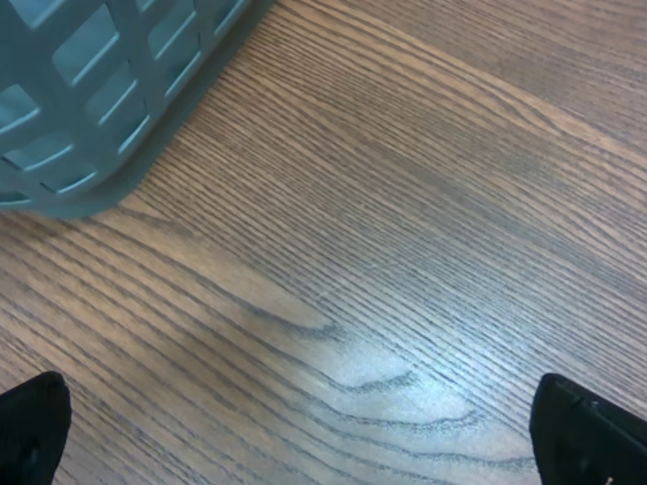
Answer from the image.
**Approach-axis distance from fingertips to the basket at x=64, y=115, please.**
5.8 cm

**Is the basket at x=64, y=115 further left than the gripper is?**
yes

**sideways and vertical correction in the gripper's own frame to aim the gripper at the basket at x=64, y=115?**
left 6.6 cm; up 5.0 cm

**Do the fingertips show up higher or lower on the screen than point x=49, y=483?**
higher

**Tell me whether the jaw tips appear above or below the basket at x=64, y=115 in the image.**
below

